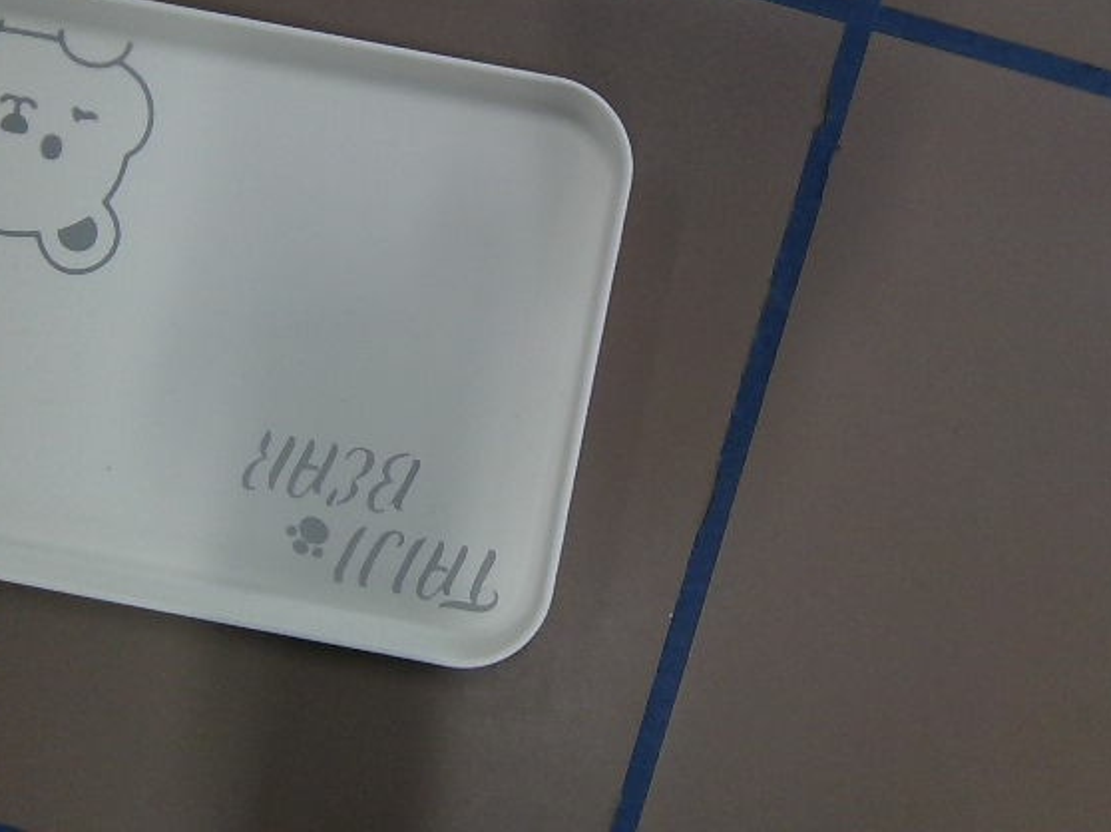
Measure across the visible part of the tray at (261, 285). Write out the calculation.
Actual size ≈ 22.6 cm
Edges: (169, 610), (279, 26)
Apparent size = √((279 - 169)² + (610 - 26)²) = 594 px
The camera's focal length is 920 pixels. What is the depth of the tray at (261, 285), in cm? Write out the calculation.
Depth = focal length × actual size / apparent size = 920 × 22.6 / 594 = 35.0 cm
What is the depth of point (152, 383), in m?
0.35
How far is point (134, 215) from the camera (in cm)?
35.3
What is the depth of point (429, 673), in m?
0.36
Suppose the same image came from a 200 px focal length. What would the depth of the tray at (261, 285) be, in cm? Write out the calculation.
Depth = focal length × actual size / apparent size = 200 × 22.6 / 594 = 7.6 cm
